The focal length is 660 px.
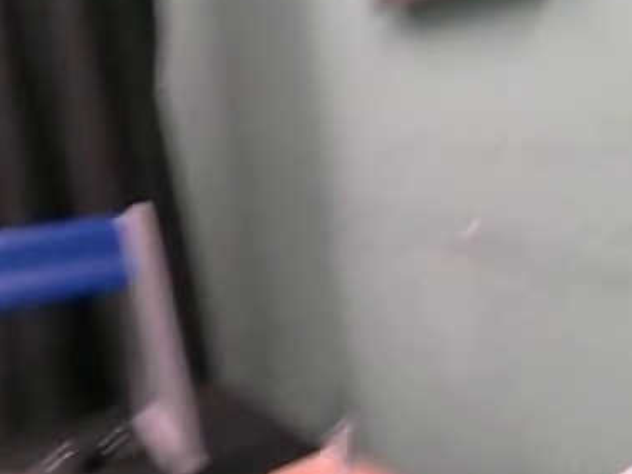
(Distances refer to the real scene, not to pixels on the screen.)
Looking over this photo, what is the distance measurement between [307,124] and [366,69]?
18.8 centimetres

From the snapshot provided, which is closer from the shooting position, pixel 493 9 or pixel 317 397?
pixel 493 9

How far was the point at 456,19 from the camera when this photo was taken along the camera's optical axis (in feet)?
2.670

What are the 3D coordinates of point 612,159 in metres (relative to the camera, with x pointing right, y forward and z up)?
(0.306, 0.669, 0.080)

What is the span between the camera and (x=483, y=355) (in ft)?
2.879

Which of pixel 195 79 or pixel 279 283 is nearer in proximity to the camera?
pixel 279 283

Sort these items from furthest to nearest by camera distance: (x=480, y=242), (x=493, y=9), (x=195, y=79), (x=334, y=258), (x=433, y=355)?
1. (x=195, y=79)
2. (x=334, y=258)
3. (x=433, y=355)
4. (x=480, y=242)
5. (x=493, y=9)

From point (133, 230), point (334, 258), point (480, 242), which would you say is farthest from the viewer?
point (334, 258)

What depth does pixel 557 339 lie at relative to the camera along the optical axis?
76.6 cm

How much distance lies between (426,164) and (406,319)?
248 millimetres

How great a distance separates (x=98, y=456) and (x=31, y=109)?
2.561ft

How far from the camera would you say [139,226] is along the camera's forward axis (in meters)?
0.690

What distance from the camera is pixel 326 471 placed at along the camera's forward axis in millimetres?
572

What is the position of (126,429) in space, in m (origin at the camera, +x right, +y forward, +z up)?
(-0.233, 0.813, -0.239)

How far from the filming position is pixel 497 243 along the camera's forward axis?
822 mm

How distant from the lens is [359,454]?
120.4cm

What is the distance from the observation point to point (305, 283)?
1.244m

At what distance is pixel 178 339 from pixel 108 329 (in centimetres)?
12.4

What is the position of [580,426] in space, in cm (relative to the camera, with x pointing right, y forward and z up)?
(31.7, 75.9, -22.7)

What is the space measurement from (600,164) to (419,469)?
23.87 inches

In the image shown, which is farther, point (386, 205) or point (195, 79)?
point (195, 79)

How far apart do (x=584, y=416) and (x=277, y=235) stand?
0.705 metres

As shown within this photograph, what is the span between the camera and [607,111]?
66.4 centimetres
